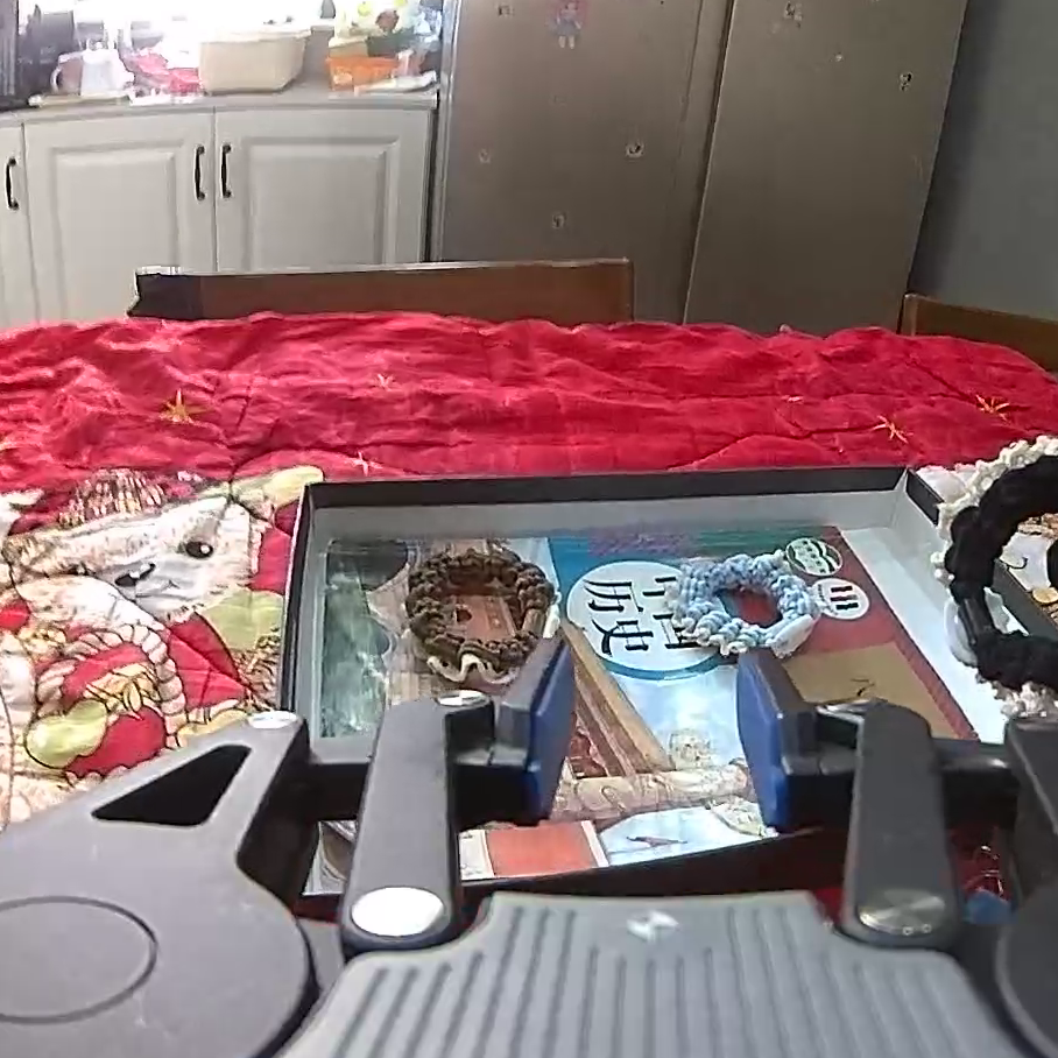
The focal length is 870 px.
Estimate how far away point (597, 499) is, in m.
0.421
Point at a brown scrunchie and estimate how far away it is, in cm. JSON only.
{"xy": [466, 572], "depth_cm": 36.9}
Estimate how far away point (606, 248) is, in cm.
148.0
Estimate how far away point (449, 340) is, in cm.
59.6
